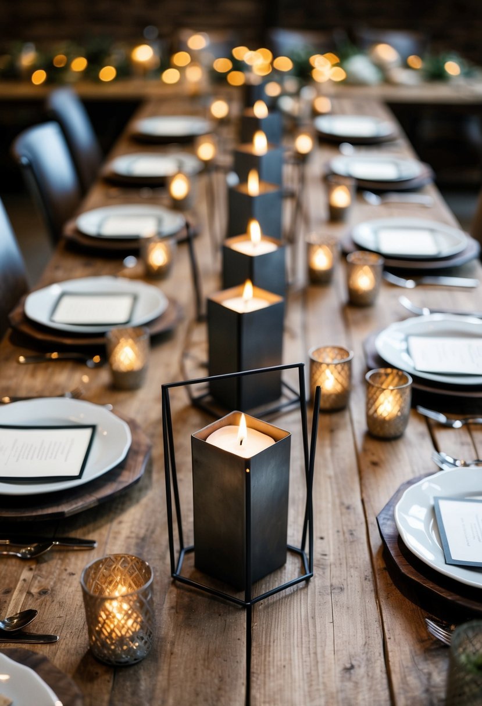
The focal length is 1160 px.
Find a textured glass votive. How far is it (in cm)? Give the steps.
Location: (118, 608)
Opposite edges: (114, 554), (123, 664)
Size in pixels = √((123 - 114)² + (664 - 554)²) = 110 px
Actual size ≈ 12.0 cm
Distance = focal length × actual size / size in pixels = 1160 × 12.0 / 110 = 126.5 cm
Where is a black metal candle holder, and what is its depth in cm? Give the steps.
Location: (248, 555)
Opposite edges: (233, 602), (246, 371)
Size in pixels = √((246 - 233)² + (602 - 371)²) = 231 px
Actual size ≈ 27.1 cm
Distance = focal length × actual size / size in pixels = 1160 × 27.1 / 231 = 136.1 cm
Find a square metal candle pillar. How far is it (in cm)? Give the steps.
Location: (240, 499)
Opposite edges: (240, 414), (240, 589)
Size in pixels = 589 - 414 = 175 px
Actual size ≈ 20.1 cm
Distance = focal length × actual size / size in pixels = 1160 × 20.1 / 175 = 133.2 cm
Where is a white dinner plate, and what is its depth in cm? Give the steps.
Location: (99, 286)
Opposite edges: (25, 304), (167, 298)
Size in pixels = √((167 - 25)² + (304 - 298)²) = 142 px
Actual size ≈ 24.9 cm
Distance = focal length × actual size / size in pixels = 1160 × 24.9 / 142 = 203.4 cm
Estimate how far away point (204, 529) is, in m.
1.35
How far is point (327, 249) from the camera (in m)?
2.19
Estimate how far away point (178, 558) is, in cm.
140.6
